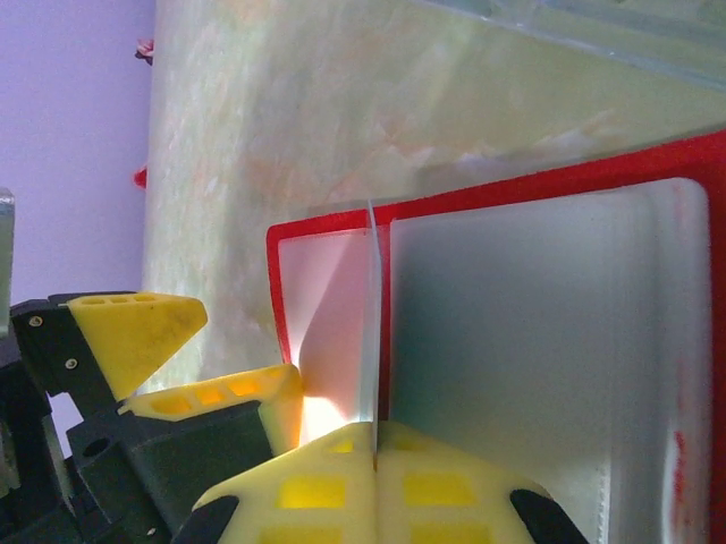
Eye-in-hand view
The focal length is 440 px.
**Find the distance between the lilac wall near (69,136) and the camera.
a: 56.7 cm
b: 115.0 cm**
a

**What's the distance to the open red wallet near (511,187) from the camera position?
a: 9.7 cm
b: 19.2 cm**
a

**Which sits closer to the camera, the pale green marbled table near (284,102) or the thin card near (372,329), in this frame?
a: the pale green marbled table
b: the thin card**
b

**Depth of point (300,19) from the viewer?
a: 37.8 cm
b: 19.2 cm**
b

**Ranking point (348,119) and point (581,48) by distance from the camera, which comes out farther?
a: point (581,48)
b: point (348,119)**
b

